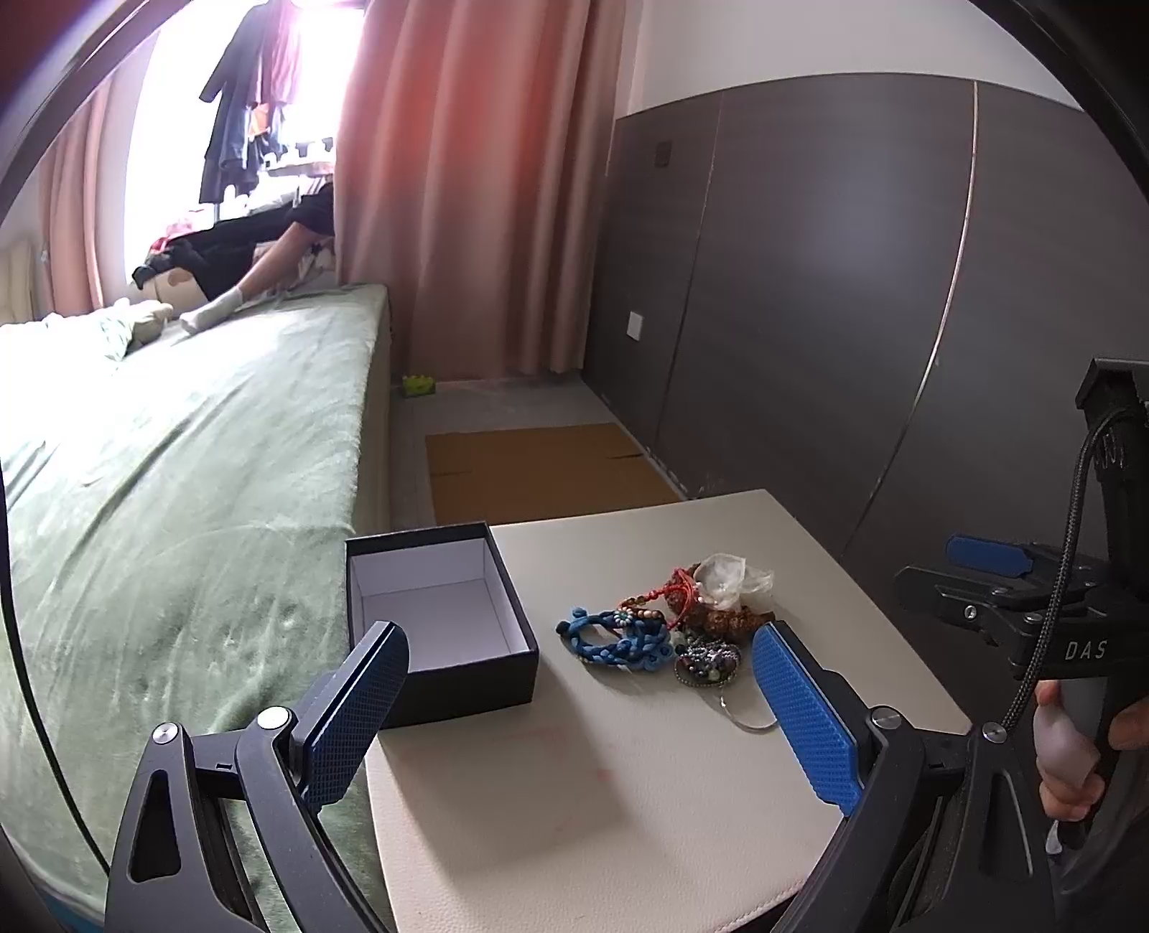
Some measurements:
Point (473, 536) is 5.0 cm above the tabletop.
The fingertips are 15.3 cm off the tabletop.
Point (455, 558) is 3.2 cm above the tabletop.
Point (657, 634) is 1.7 cm above the tabletop.
